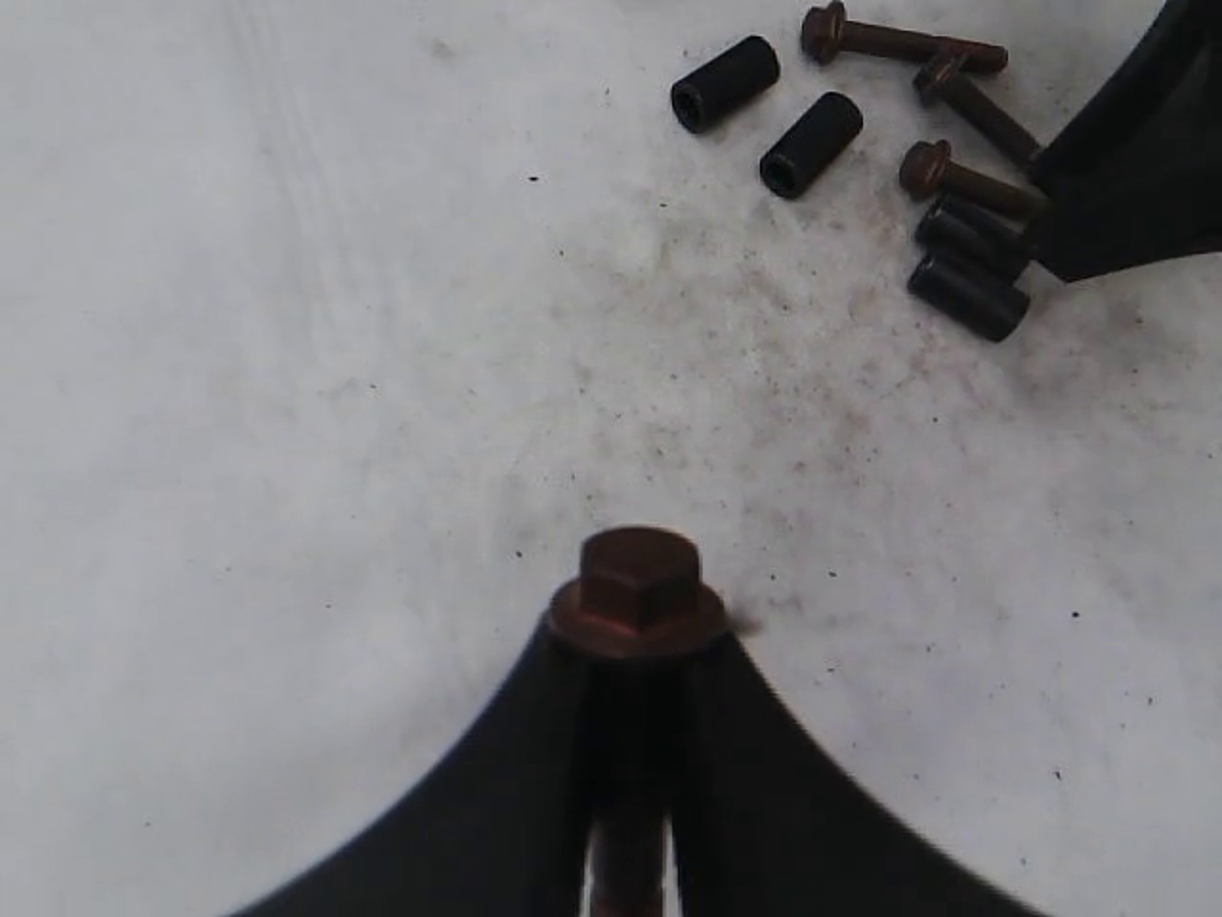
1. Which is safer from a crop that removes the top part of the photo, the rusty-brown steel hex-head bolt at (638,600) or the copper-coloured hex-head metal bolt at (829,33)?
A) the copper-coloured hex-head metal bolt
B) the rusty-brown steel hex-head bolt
B
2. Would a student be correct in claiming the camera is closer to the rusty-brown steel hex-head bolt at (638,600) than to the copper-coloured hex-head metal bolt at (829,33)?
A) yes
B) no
A
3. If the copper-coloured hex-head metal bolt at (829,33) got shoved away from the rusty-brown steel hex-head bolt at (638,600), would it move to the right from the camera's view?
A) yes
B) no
A
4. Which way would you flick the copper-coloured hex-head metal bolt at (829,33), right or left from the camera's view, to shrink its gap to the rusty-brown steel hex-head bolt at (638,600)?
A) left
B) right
A
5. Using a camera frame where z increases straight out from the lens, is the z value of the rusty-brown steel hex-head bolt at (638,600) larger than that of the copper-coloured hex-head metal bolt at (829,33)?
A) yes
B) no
B
